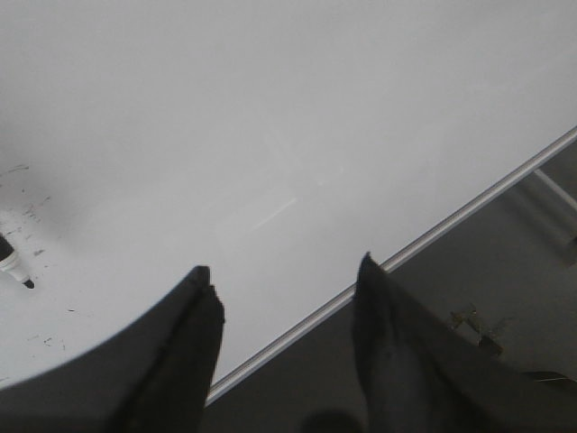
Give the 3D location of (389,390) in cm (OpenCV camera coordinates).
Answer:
(2.1, 4.2, 9.6)

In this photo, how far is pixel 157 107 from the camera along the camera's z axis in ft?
1.019

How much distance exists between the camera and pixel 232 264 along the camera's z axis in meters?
0.388

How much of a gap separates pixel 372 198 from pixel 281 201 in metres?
0.097

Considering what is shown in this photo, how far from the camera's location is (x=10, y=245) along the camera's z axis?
0.938 feet

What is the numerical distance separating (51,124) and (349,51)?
22.3cm

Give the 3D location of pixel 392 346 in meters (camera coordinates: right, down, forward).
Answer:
(0.022, 0.032, 0.094)

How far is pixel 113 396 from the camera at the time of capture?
0.063 meters

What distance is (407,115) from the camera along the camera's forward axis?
403 mm

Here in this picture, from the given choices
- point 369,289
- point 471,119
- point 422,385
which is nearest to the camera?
point 422,385

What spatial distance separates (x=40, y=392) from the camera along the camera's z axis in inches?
2.52

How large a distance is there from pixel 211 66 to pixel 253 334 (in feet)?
0.840

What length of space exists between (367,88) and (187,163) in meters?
0.162

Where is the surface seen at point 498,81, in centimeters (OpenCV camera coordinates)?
(20.1, -11.0, 42.8)

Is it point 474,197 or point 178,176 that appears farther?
point 474,197

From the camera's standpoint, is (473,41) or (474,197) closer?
(473,41)

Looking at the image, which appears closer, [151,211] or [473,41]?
[151,211]

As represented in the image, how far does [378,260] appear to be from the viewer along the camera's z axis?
1.528 feet

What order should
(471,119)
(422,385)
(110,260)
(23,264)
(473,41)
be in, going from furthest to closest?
1. (471,119)
2. (473,41)
3. (110,260)
4. (23,264)
5. (422,385)

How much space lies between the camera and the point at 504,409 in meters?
0.063

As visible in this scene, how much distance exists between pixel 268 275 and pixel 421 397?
0.335m

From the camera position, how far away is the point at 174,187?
338mm

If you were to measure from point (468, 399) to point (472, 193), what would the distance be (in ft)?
1.487
